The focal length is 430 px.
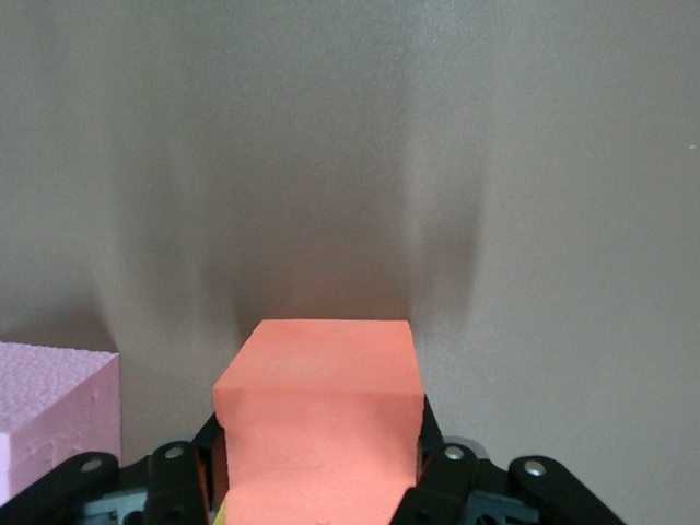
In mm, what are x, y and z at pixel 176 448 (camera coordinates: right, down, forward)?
(-48, 49, 114)

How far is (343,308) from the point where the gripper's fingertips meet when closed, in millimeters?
47

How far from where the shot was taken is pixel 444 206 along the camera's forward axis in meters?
0.167

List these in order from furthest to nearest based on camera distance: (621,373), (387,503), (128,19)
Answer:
(621,373), (128,19), (387,503)

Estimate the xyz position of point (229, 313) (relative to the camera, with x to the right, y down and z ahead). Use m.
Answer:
(-0.052, 0.019, 0.179)

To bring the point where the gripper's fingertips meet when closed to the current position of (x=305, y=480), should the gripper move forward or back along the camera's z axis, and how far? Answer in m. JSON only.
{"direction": "back", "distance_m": 0.036}

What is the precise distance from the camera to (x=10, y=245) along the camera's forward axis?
175 millimetres

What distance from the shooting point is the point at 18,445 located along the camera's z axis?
0.131 meters

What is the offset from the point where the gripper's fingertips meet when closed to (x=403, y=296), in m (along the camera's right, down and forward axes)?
(0.031, -0.050, 0.011)

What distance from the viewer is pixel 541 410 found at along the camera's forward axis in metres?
0.184

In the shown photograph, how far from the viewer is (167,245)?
173 millimetres

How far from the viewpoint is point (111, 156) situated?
0.166 metres

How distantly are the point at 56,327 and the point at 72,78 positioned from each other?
0.339ft

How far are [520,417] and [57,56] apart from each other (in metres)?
0.237

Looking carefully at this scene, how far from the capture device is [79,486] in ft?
0.320

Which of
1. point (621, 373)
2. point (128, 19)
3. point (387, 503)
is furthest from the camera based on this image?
point (621, 373)

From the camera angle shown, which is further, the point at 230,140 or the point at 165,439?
the point at 165,439

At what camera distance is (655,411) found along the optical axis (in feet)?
0.601

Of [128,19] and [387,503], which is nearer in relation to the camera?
[387,503]

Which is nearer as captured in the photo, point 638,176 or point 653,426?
point 638,176

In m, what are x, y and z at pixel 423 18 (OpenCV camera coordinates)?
(0.026, -0.091, 0.153)

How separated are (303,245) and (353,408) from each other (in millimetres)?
73

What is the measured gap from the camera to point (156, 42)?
0.514 ft

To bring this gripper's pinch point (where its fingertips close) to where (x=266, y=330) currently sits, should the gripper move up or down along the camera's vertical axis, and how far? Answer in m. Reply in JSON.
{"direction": "up", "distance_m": 0.037}

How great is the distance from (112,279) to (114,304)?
0.011m

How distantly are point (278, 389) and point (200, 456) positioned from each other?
2.7 cm
